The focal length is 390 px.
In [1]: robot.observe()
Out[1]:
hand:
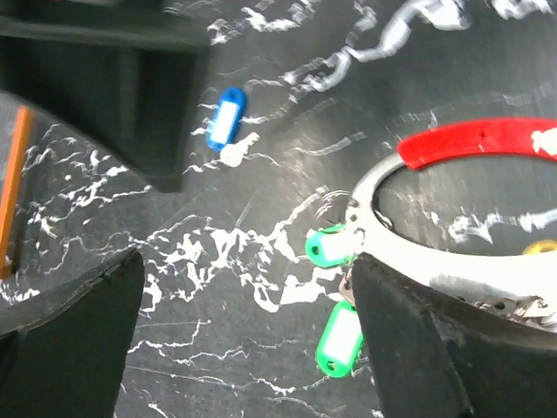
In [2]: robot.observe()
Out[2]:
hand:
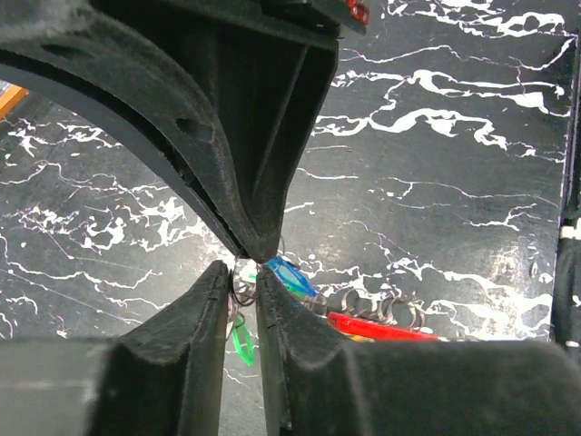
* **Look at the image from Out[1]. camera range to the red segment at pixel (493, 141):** 8 inches
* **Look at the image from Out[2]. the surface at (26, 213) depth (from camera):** 14 inches
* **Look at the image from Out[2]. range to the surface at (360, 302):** 10 inches
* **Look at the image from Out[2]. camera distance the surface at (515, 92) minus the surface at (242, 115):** 8 inches
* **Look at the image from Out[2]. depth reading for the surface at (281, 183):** 6 inches
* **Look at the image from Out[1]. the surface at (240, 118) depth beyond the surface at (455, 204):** 3 inches
